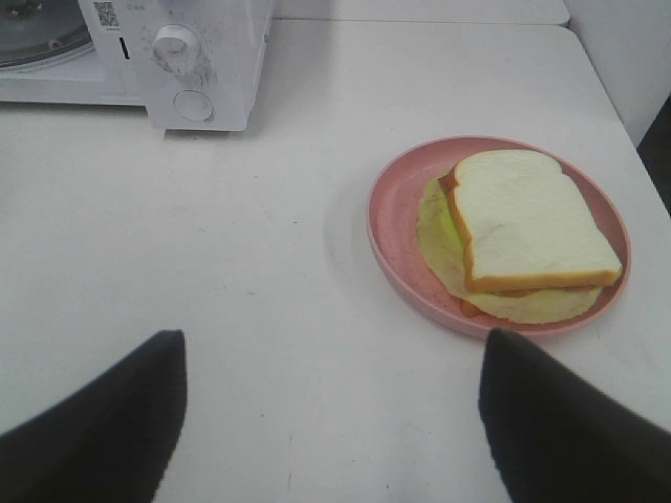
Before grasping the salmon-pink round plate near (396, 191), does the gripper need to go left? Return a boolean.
False
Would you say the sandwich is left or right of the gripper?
The sandwich? right.
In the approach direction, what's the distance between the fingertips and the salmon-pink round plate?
Approximately 352 millimetres.
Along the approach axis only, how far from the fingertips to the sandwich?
Roughly 256 millimetres.
